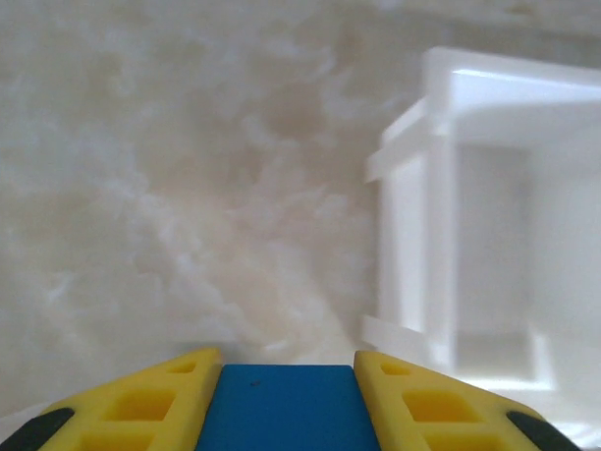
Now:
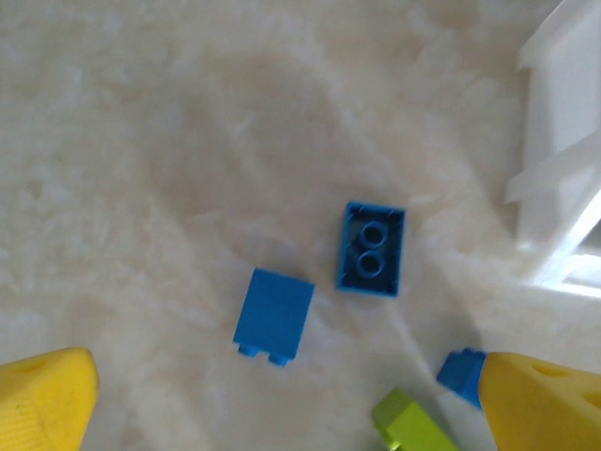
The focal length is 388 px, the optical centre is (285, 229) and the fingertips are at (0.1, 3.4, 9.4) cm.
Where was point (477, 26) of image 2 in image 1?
[321, 132]
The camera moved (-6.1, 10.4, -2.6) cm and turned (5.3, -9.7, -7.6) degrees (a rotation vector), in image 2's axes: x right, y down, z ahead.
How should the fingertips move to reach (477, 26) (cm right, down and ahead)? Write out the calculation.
Same point in image 1: (321, 132)
Lens distortion: small
Without the rotation = (321, 132) rotated by (-5.3, 9.7, 7.6) degrees = (398, 177)
Shift in y = 177 - 26 = 151 px
Pixels from centre = 177 - 229 = -52 px
Depth = (focal length · move down - pixels from centre · move ahead) / shift = (388 · 10.4 - (-52) · (-2.6)) / 151 = (4035.2 - 135.2) / 151 = 3900 / 151 = 25.8 cm
Right of the camera ≈ 13.0 cm
Down from the camera ≈ -13.7 cm
Offset = (right, down, depth) - fingertips = (13.0, -13.7, 25.8) - (0.1, 3.4, 9.4) = (12.9, -17.1, 16.4) cm
Between the fingers? no
